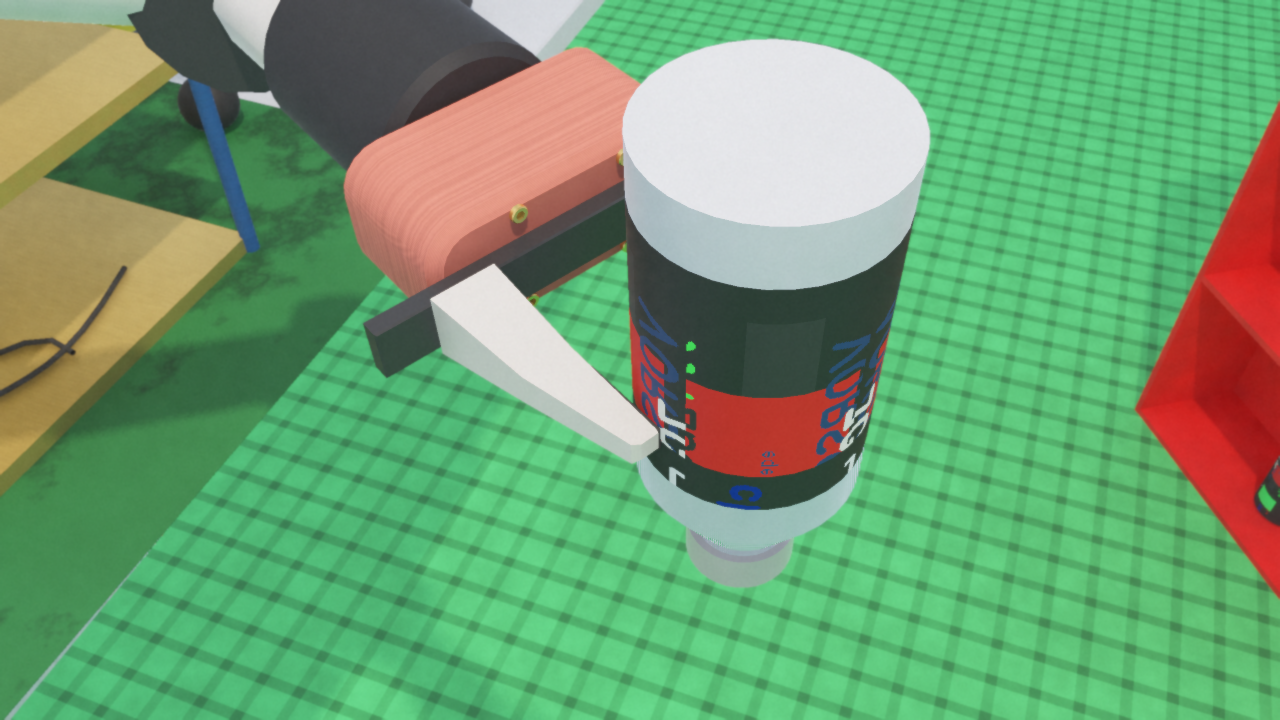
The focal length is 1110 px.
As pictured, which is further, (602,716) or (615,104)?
(602,716)

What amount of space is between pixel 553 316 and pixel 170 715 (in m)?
0.878

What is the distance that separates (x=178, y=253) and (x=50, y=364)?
11.7 centimetres

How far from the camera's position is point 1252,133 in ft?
7.740

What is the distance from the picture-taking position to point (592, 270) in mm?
2047

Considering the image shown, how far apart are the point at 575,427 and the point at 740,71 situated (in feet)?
0.286

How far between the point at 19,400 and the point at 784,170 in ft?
2.007

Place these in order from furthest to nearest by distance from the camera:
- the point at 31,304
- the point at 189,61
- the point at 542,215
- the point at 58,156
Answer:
the point at 31,304 > the point at 58,156 > the point at 189,61 > the point at 542,215

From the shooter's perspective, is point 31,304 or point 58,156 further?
point 31,304

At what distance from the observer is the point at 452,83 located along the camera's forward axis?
29.7cm

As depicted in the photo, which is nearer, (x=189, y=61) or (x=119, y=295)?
(x=189, y=61)

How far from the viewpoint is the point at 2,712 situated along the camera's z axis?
533mm

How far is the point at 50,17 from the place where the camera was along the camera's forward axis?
0.364 m

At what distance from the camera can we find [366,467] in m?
1.719

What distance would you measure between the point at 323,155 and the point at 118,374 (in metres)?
0.251

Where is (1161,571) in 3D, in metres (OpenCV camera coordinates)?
(0.744, 0.302, 1.583)

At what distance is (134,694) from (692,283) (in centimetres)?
148.7

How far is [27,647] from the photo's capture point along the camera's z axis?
55.7cm

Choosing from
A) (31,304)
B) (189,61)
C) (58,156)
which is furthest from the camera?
(31,304)

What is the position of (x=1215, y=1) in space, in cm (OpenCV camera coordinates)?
(143.6, -89.5, 276.8)

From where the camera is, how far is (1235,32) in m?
2.660

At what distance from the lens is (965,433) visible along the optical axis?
1.767 m

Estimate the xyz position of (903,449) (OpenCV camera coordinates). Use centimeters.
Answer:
(41.4, 14.1, 174.3)
